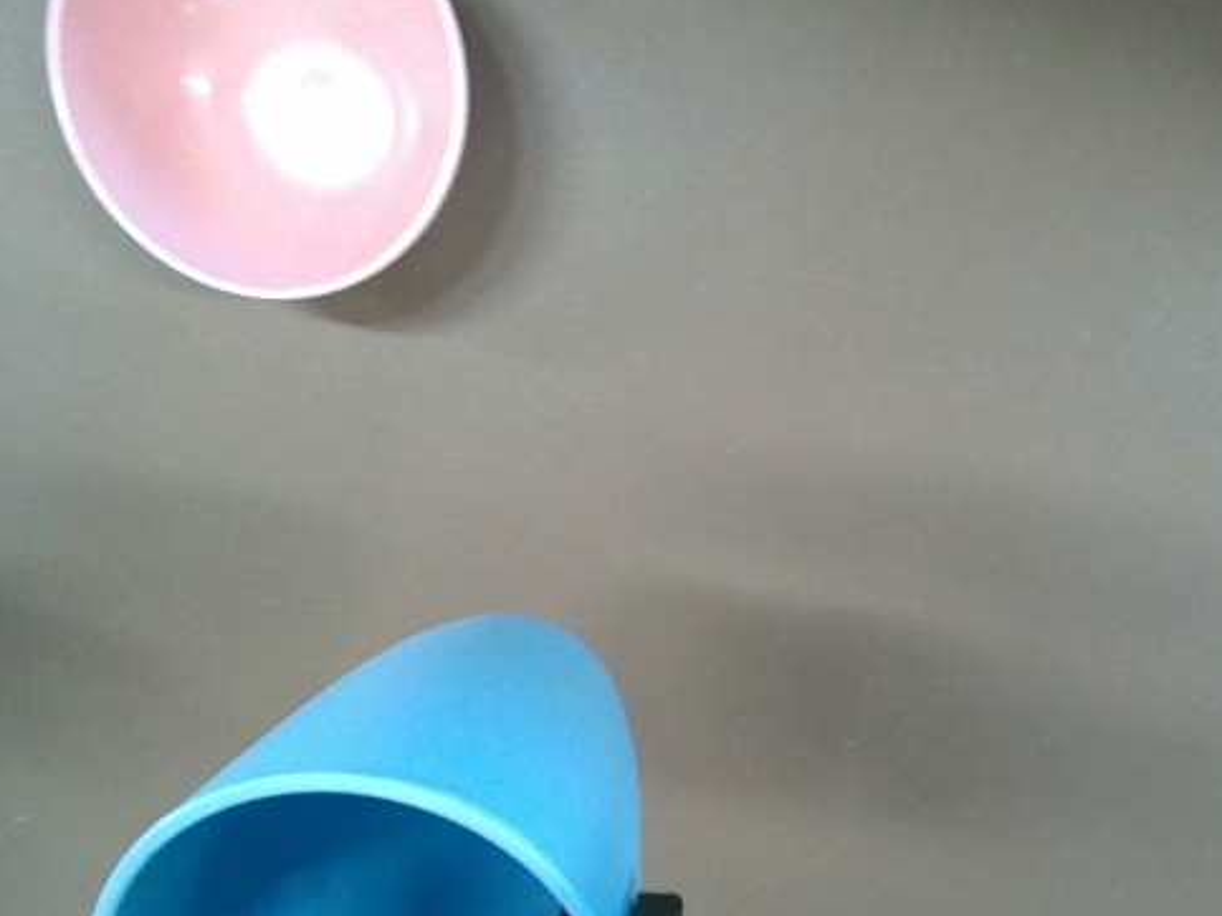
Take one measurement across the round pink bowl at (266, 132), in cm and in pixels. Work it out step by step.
True size ≈ 12.9 cm
Opposite edges: (67, 142), (461, 142)
Size in the image = 461 − 67 = 394 px
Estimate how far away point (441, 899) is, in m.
0.212
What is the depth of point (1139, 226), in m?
0.379
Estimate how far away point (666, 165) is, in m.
0.373
